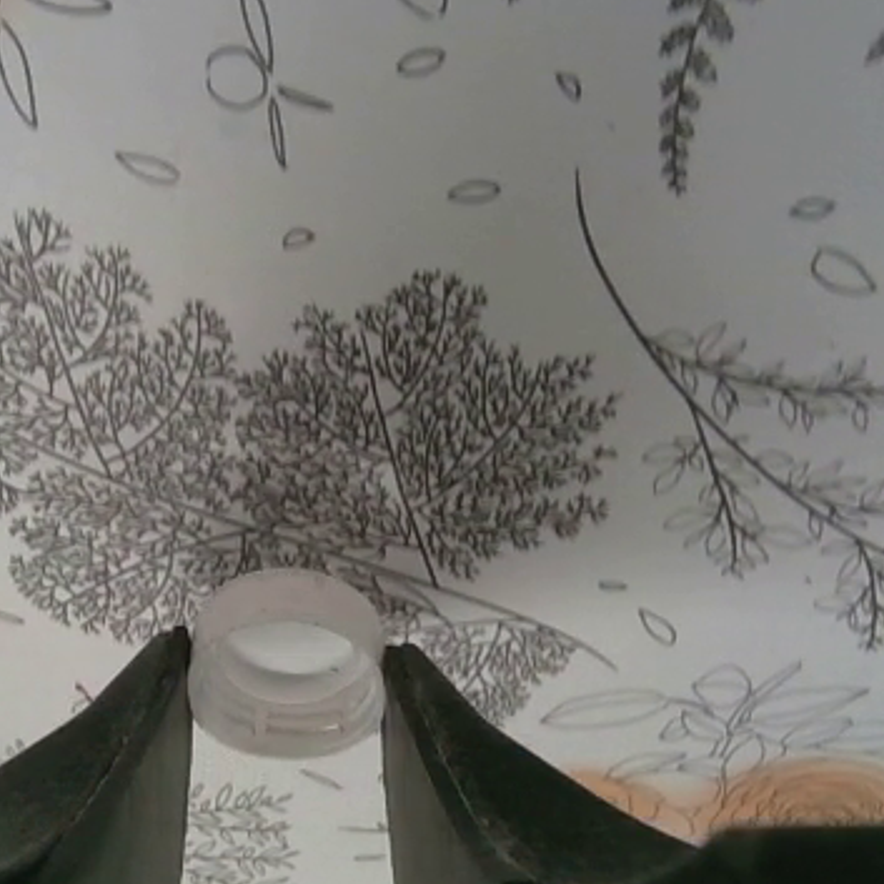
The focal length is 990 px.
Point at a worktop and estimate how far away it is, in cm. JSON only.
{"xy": [697, 236], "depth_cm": 11.3}
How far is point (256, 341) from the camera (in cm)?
12.9
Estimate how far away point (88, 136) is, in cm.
11.5
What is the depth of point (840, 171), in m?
0.107
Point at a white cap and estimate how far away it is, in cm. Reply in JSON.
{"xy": [286, 657], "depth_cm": 15.2}
